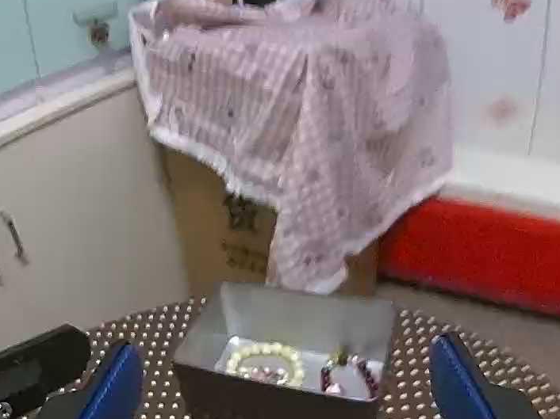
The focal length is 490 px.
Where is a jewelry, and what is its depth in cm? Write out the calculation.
Position in the image: (282, 369)
Edge pixels: (230, 354), (303, 368)
Apparent span = sqrt((303 - 230)**2 + (368 - 354)**2) = 74 px
Real span ~ 6.2 cm
Depth = focal length * real span / apparent span = 490 * 6.2 / 74 = 41.1 cm
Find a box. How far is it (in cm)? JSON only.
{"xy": [300, 416], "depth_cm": 30.6}
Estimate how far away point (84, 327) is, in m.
1.089
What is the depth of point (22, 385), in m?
0.113
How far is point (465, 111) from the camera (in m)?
1.487
